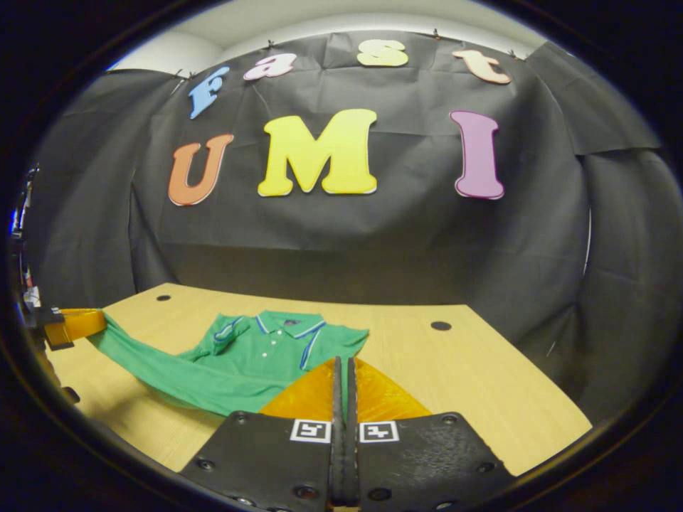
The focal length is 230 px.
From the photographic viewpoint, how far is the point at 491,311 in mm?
576

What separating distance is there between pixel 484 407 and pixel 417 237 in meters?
0.48

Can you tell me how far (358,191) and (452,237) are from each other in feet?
0.96

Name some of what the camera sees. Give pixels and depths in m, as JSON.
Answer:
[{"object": "shirt", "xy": [225, 370], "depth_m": 0.318}]

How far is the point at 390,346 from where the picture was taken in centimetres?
43.8

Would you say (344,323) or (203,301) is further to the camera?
(203,301)

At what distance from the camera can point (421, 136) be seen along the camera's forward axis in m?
0.54

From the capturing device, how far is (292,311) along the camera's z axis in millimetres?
608

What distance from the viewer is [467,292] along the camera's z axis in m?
0.63

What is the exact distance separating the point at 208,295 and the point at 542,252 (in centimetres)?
108.2

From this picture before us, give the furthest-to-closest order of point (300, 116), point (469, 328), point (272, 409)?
point (300, 116)
point (469, 328)
point (272, 409)

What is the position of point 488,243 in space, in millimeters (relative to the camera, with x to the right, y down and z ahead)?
(417, -43, 551)

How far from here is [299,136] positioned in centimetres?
60.2

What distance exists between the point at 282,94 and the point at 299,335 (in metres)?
0.88

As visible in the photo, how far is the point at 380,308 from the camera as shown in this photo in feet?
2.11

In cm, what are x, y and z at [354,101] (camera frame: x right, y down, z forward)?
(3.7, -56.0, 56.5)

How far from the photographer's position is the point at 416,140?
21.28 inches

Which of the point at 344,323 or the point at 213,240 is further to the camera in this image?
the point at 213,240
